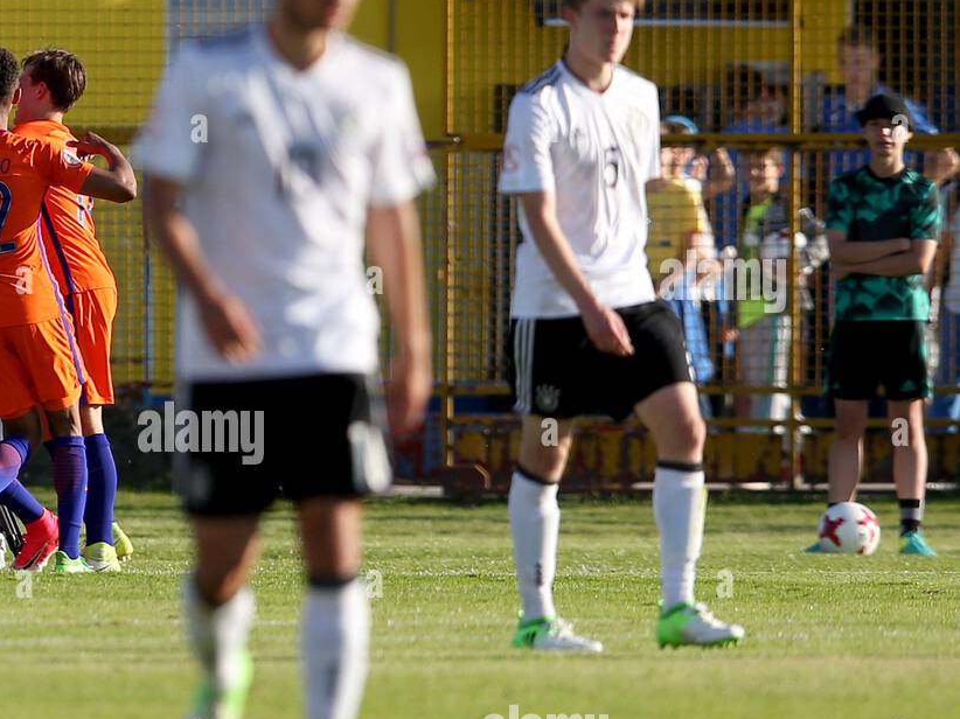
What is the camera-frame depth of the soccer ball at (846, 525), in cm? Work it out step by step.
Edge pixels: (818, 528), (880, 528)
Real size parallel to the image plane ≈ 32.9 cm
Size in the image = 880 − 818 = 62 px
Focal length ≈ 2650 px
Depth = focal length × real size ÷ size in the image = 2650 × 32.9 ÷ 62 = 1406.2 cm
